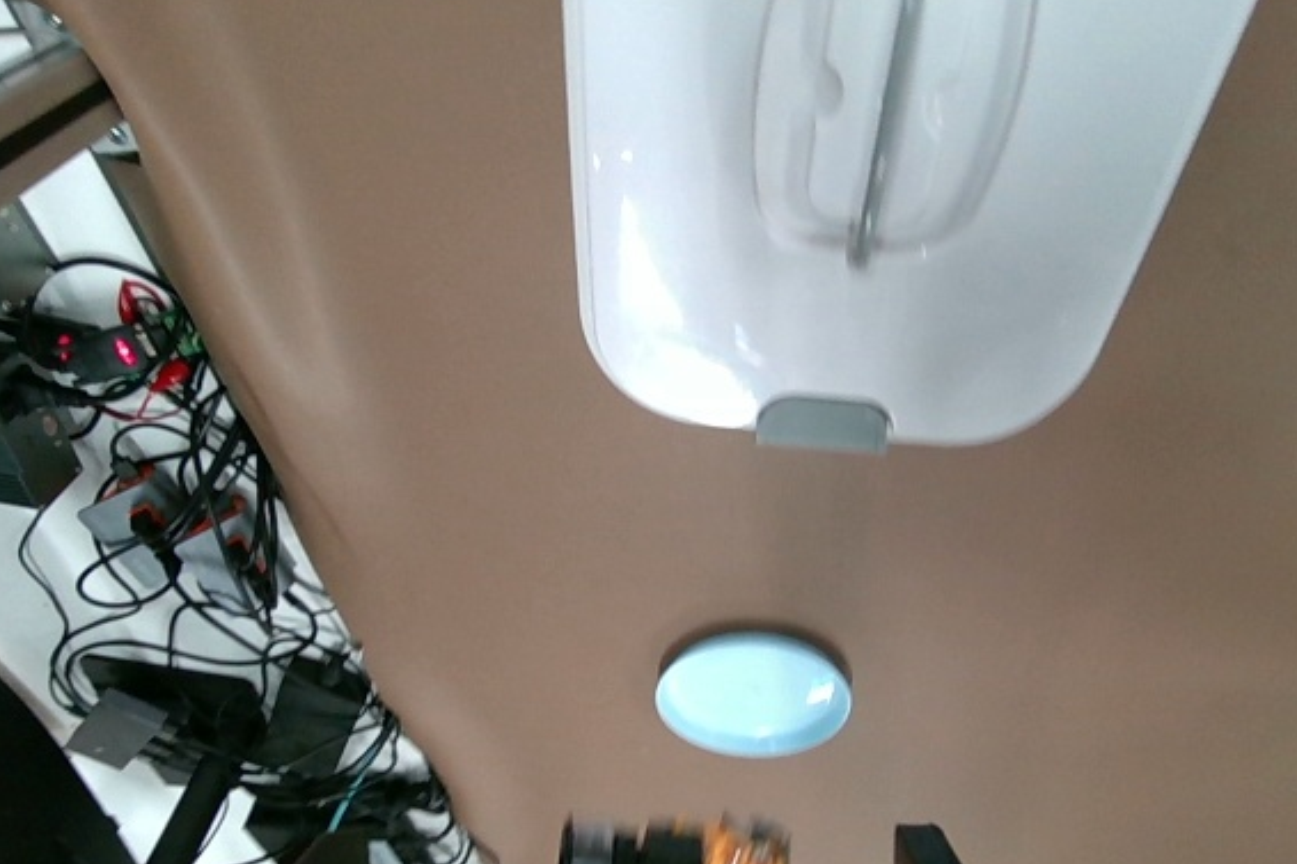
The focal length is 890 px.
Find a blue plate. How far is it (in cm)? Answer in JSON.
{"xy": [750, 695], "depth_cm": 85.5}
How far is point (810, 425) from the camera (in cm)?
43.3
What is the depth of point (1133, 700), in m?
0.830
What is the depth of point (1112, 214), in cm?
35.2
